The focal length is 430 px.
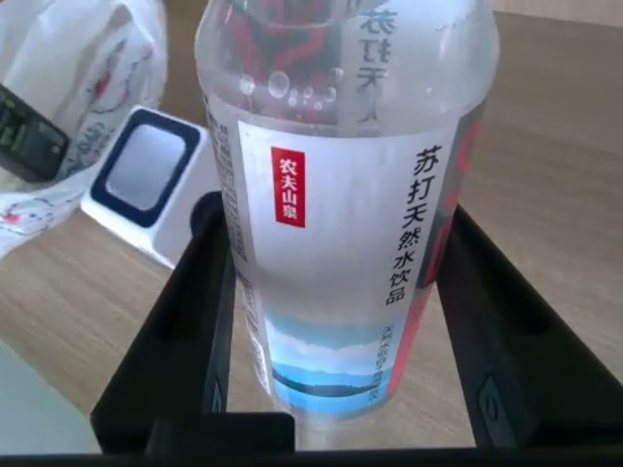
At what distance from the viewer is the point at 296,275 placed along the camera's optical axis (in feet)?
0.303

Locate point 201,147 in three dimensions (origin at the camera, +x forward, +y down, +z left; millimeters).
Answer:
(332, -68, 87)

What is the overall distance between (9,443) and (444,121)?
152.8cm

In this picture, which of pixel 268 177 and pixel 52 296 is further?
pixel 52 296

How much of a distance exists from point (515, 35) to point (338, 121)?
1.292ft

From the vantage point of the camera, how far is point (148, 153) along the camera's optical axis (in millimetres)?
348

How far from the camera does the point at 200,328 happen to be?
80 millimetres

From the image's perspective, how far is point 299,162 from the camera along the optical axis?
0.236ft

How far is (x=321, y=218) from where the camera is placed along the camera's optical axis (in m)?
0.080

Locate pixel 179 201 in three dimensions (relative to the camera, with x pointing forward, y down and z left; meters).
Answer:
(0.333, -0.025, 0.105)

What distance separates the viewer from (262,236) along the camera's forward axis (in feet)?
0.291

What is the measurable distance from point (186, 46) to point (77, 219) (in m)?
0.238

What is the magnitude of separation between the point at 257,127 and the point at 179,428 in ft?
0.158

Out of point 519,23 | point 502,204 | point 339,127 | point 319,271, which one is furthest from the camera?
point 519,23

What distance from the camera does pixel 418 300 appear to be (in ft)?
0.359

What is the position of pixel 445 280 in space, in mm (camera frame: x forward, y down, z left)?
(114, 12, -35)

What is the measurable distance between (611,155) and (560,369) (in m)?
0.311

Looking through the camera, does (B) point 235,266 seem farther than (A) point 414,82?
Yes

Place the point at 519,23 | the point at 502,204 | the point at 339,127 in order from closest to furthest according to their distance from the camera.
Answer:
1. the point at 339,127
2. the point at 502,204
3. the point at 519,23

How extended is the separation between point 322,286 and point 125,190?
301mm

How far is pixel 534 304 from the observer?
0.085m

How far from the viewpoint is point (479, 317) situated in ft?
0.290

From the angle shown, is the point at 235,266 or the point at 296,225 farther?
the point at 235,266
